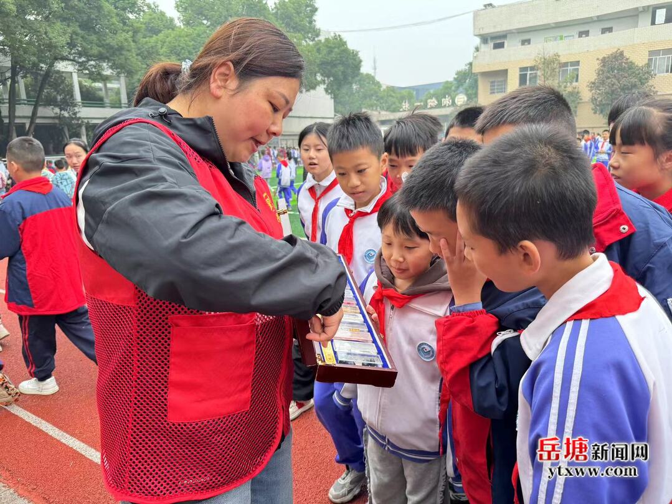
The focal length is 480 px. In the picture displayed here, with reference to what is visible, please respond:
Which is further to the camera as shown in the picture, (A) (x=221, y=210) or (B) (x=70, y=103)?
(B) (x=70, y=103)

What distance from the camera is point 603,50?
116 ft

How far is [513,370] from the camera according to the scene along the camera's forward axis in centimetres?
130

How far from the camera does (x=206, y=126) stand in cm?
129

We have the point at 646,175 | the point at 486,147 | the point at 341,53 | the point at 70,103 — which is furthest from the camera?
the point at 341,53

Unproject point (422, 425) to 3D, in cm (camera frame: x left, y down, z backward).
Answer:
(-32, 65, -181)

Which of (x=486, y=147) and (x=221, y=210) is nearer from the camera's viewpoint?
(x=221, y=210)

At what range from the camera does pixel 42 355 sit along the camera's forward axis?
395 cm

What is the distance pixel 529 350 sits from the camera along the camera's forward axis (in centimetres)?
115

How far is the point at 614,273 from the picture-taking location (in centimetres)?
112

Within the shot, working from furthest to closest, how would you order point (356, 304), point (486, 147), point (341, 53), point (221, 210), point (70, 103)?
1. point (341, 53)
2. point (70, 103)
3. point (356, 304)
4. point (486, 147)
5. point (221, 210)

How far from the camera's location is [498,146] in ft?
3.85

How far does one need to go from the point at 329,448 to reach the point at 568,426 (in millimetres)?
2377

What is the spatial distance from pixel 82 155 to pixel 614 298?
7.58 m

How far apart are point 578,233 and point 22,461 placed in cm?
354

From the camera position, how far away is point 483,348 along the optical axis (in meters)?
1.35

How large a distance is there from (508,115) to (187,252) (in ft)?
5.11

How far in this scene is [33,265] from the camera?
12.9 ft

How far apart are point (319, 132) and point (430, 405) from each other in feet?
10.6

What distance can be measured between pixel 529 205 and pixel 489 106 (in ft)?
4.25

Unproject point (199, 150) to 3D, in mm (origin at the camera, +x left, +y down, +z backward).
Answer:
(363, -270, -1290)

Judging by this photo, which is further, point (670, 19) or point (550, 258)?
point (670, 19)

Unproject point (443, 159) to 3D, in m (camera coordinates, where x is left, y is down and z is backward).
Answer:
(-0.36, -0.31, -1.62)
